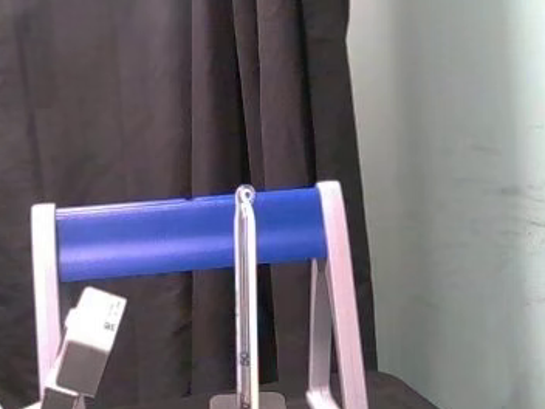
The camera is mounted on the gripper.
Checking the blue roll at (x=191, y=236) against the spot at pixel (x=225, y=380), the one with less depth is the blue roll at (x=191, y=236).
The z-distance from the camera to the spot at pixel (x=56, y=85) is one hundred twenty-one centimetres.
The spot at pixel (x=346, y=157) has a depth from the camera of ninety-six centimetres.
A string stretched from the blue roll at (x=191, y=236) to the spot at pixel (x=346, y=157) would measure forty-four centimetres.
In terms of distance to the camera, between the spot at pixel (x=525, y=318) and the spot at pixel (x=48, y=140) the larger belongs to the spot at pixel (x=48, y=140).
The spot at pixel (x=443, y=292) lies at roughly one hundred nineteen centimetres from the camera.
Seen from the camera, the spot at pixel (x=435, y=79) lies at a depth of one hundred thirteen centimetres.
